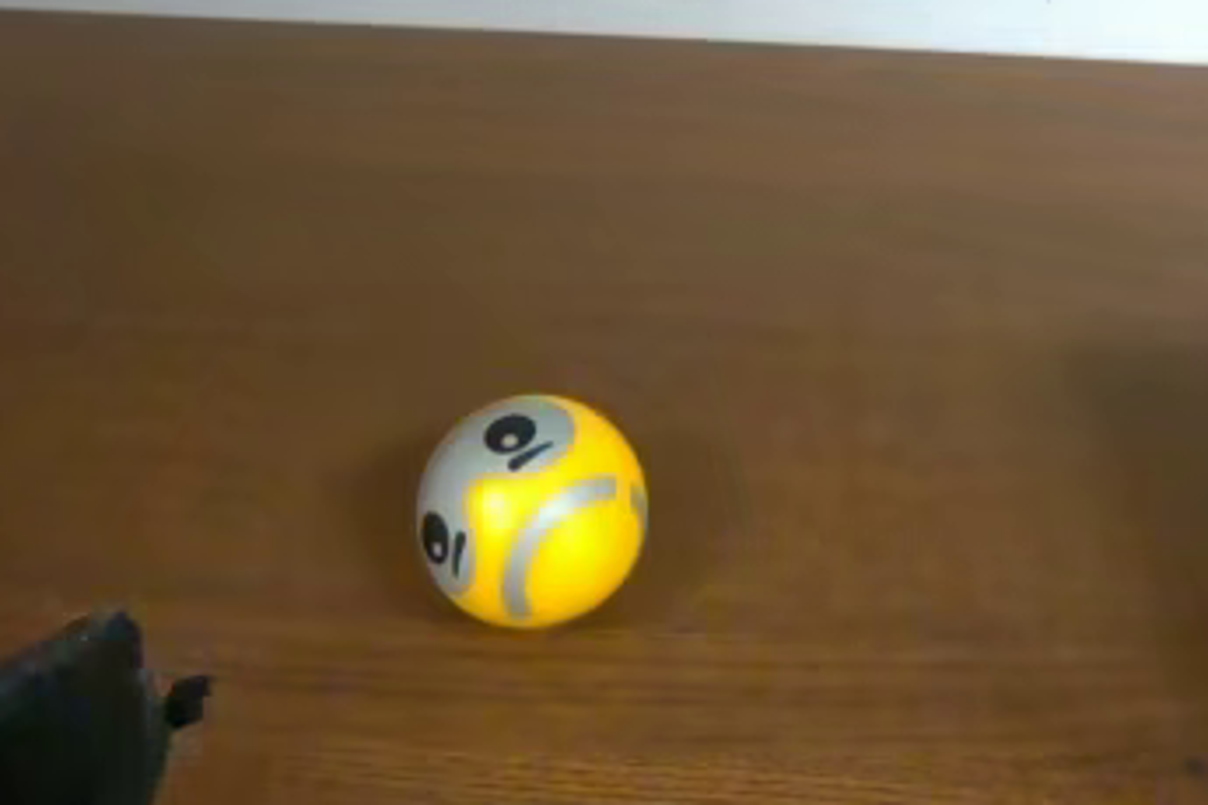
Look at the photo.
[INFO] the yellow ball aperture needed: 5.6 cm
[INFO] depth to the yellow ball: 26.8 cm
